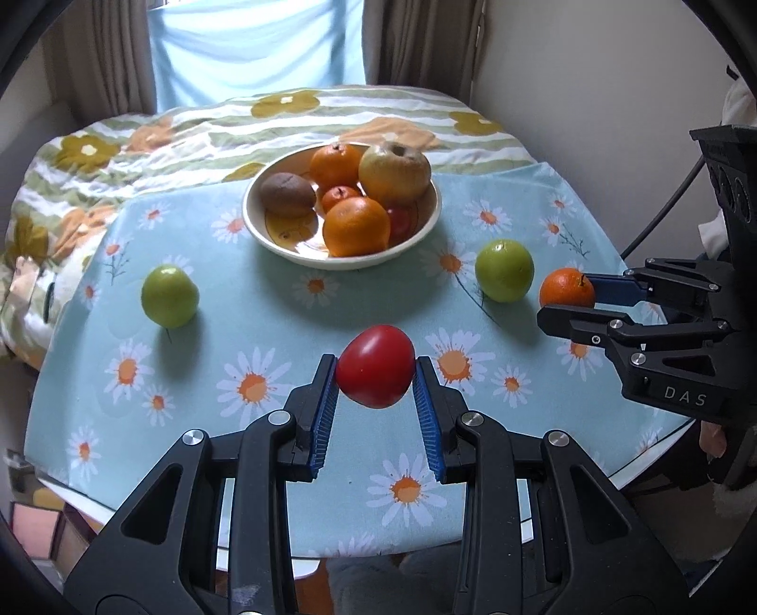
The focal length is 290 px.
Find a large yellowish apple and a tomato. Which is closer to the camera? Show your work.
Large yellowish apple: pixel (395, 171), depth ≈ 25.0 cm
Tomato: pixel (375, 365), depth ≈ 10.3 cm
Compare the depths: 10.3 < 25.0
Answer: tomato
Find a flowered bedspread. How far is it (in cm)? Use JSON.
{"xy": [330, 107], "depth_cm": 86.4}
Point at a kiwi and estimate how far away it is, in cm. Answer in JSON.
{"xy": [288, 195], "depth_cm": 25.8}
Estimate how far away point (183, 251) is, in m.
0.26
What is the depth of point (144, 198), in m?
0.31
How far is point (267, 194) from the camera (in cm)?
26.1
